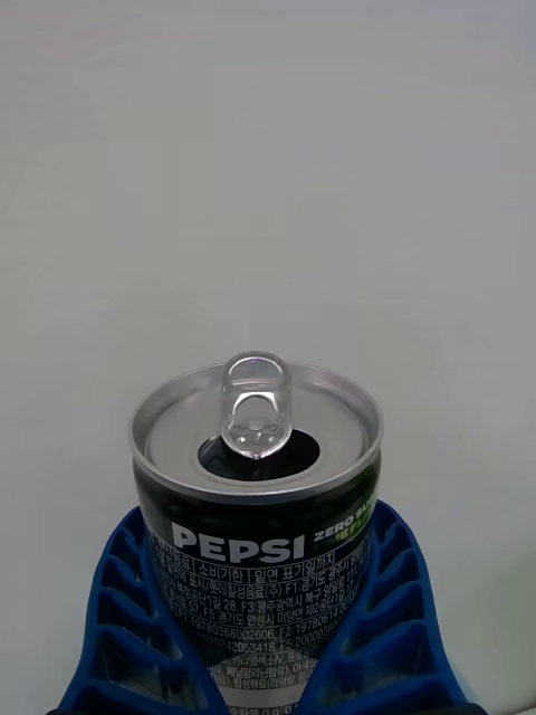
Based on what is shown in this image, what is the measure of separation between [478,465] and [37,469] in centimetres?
23.2

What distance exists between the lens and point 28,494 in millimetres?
201

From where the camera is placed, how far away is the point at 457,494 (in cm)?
25.7

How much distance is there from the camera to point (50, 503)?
0.204m

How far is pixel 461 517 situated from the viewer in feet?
0.871

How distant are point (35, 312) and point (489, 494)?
26.3 cm

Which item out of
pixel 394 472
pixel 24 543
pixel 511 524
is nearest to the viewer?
pixel 24 543

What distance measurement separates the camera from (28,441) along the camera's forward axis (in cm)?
19.2

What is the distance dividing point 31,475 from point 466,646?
0.325 metres

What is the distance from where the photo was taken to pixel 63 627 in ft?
0.771

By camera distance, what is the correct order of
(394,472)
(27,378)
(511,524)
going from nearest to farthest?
(27,378)
(394,472)
(511,524)

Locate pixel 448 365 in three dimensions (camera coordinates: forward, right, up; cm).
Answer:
(22.0, 9.2, -0.3)

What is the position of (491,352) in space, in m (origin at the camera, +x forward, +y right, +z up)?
(0.223, 0.115, 0.004)

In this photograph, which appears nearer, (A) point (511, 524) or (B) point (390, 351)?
(B) point (390, 351)

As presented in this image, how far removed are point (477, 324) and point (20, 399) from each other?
213 millimetres

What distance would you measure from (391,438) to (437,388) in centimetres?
3.5

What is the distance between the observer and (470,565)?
286 millimetres

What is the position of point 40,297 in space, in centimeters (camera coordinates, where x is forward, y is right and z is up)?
(17.3, -8.9, 2.5)

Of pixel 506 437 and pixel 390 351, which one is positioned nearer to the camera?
pixel 390 351

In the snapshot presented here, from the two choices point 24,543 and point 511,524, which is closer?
point 24,543

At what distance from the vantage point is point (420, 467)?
243mm

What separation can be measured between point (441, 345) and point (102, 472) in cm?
17.3

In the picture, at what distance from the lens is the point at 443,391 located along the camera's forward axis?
0.226 m
